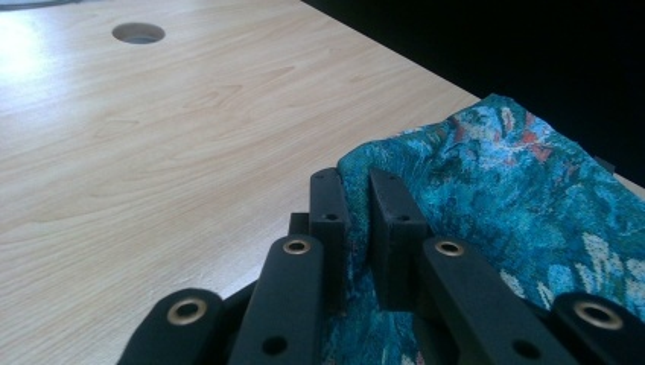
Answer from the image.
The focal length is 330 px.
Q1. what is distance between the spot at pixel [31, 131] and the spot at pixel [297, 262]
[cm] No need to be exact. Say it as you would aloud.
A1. twenty-six centimetres

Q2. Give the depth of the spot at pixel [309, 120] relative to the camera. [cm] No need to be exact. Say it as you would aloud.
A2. thirty centimetres

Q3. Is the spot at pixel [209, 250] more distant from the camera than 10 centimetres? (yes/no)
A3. yes

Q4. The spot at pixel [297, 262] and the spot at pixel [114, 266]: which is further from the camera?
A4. the spot at pixel [114, 266]

